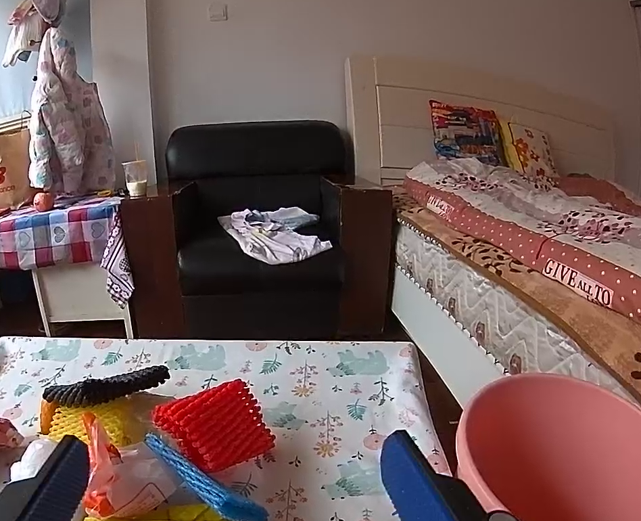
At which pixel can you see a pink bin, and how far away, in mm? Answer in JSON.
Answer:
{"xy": [571, 467], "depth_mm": 344}

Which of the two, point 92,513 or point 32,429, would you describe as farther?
point 32,429

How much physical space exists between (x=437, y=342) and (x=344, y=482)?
0.929m

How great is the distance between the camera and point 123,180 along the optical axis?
174.7cm

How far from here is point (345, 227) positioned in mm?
1391

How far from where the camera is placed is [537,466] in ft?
1.195

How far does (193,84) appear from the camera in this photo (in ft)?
6.060

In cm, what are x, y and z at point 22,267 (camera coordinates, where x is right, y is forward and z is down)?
(-108.3, 125.4, -0.9)

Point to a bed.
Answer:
(604,284)

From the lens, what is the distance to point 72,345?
1.417 feet

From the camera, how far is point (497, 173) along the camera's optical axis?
5.046ft

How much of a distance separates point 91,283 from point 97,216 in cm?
26.4

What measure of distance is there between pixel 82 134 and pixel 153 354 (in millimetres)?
1512

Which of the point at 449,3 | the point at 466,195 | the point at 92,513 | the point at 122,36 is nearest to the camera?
the point at 92,513

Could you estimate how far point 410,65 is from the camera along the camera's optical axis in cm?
186.2

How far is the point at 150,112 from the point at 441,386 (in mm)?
1666

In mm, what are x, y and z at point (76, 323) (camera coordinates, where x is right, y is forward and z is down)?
(-1001, 1499, 239)

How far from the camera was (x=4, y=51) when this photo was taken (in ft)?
5.302

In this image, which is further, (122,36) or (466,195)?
(122,36)
